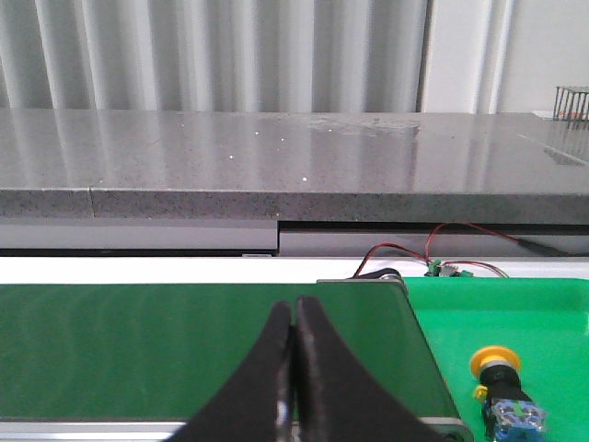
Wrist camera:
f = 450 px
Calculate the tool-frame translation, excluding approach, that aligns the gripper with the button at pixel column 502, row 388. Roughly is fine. Right by 6 inches, then down by 7 inches.
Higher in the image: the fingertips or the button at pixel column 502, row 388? The fingertips.
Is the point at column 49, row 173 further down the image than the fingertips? No.
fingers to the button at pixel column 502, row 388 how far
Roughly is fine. 11 inches.
